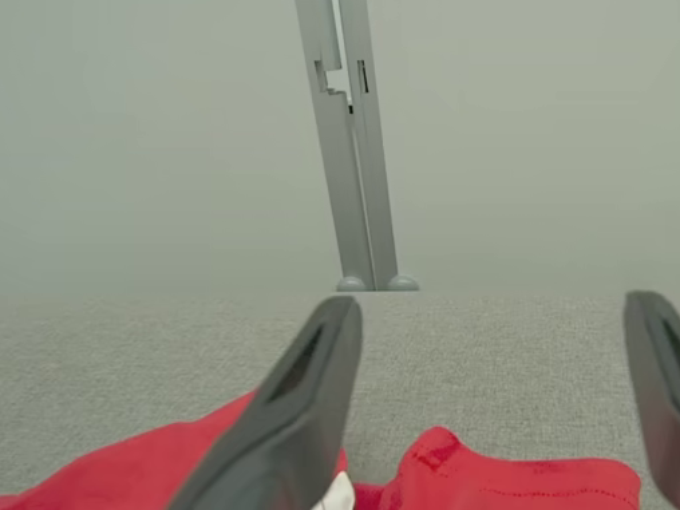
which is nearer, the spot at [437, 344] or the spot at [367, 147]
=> the spot at [437, 344]
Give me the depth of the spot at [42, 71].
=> around 33.8 in
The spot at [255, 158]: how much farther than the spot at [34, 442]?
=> around 17.4 in
